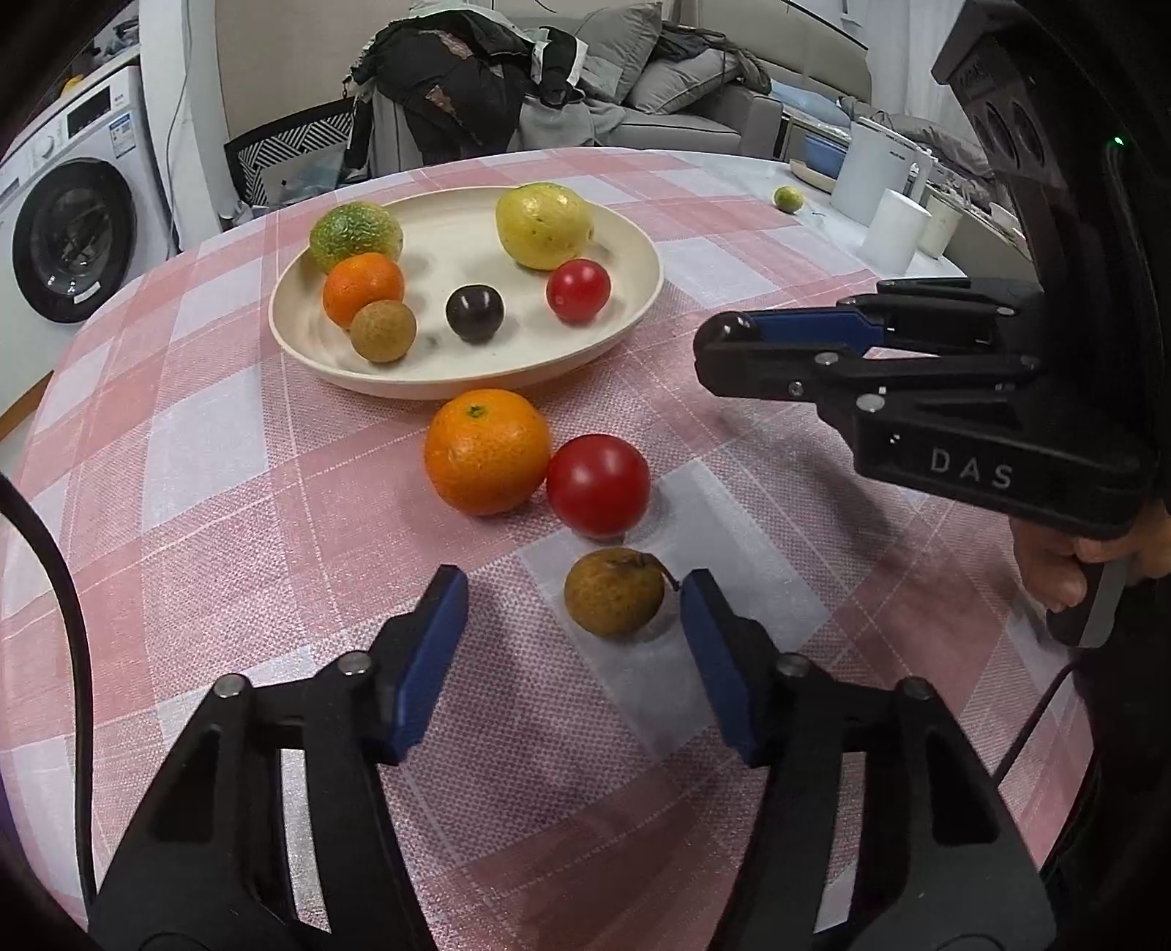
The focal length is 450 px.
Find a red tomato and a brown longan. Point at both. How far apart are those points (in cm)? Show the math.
Red tomato: pixel (599, 485), depth ≈ 12.2 cm
Brown longan: pixel (615, 593), depth ≈ 10.6 cm
Offset in the image plane ≈ 2.6 cm
Depth offset = 12.2 − 10.6 = 1.6 cm
Total distance = √(offset in the image plane² + depth offset²) = √(2.6² + 1.6²) = 3.1 cm
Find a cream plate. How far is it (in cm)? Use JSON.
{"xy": [630, 242], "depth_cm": 22.9}
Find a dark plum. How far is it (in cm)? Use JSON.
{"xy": [474, 313], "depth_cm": 17.2}
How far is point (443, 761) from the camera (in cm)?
9.2
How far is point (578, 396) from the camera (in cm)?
17.3
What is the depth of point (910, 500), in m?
0.156
